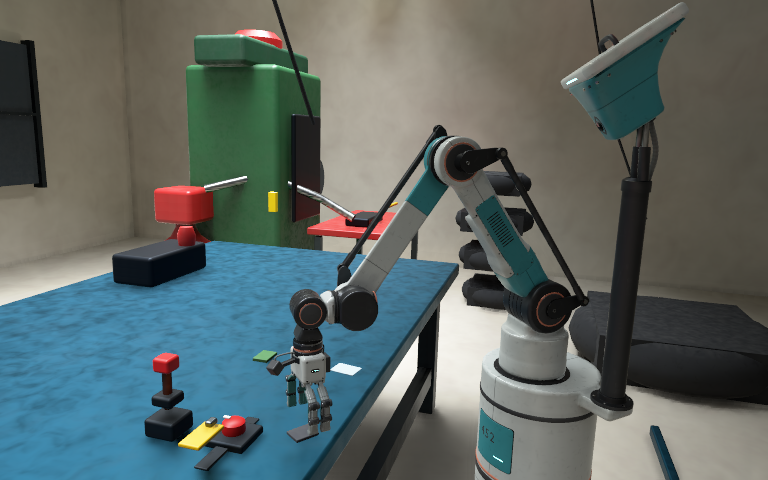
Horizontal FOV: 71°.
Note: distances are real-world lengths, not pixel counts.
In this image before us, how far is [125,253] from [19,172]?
4.535m

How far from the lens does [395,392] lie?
3.336 meters

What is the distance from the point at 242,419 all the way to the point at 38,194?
6339mm

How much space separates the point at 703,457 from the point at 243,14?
6575 mm

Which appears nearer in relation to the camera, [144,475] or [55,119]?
[144,475]

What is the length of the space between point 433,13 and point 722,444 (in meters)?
5.059

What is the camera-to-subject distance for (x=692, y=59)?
5.512 metres

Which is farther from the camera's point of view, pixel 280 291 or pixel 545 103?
pixel 545 103

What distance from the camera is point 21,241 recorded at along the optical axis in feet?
20.188

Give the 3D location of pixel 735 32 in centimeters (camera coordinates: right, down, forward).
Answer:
(347.9, -205.3, 536.9)

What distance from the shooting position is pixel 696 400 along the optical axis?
131.70 inches

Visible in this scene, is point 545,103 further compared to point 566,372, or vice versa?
point 545,103

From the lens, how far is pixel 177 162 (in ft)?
24.420

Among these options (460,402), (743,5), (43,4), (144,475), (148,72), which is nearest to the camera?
(144,475)

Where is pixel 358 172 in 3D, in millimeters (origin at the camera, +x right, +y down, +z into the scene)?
(-316, -837, 6731)

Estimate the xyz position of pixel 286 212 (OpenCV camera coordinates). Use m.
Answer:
(-0.818, -0.231, 4.550)

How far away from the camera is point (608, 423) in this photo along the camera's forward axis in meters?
3.042

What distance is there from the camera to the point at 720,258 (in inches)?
226.66

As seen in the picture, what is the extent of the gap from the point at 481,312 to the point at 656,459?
2295mm

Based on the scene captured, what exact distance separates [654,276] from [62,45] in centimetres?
734.5

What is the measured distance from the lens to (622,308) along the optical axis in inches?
45.18

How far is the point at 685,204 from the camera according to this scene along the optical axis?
18.903 feet

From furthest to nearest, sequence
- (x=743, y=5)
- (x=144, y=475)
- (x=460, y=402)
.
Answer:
(x=743, y=5) > (x=460, y=402) > (x=144, y=475)
